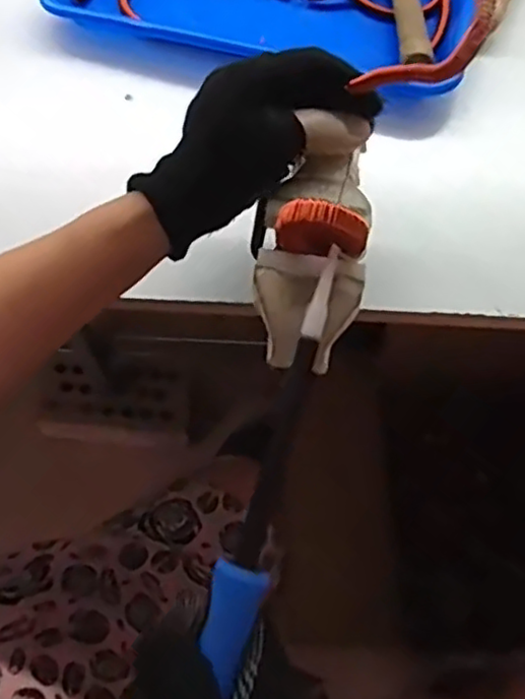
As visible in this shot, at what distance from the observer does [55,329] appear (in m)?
0.357

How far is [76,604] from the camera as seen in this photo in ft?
1.838

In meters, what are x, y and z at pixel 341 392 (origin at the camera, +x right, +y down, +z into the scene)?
(0.104, 0.050, 0.949)

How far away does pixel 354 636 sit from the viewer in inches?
33.83

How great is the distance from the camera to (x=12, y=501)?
1080 millimetres

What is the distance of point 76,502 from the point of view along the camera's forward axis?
43.17 inches

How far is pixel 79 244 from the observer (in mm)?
339

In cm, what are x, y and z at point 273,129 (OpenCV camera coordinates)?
(0.6, -10.9, 33.2)

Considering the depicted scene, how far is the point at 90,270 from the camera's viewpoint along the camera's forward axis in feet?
1.132

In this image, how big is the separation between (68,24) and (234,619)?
1.468 ft

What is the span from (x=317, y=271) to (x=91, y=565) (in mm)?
361

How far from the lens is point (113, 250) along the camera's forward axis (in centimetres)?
34.3

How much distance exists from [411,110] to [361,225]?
0.716ft

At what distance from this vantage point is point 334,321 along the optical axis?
13.10 inches

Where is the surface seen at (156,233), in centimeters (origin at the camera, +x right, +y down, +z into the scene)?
(-5.3, -5.9, 34.5)
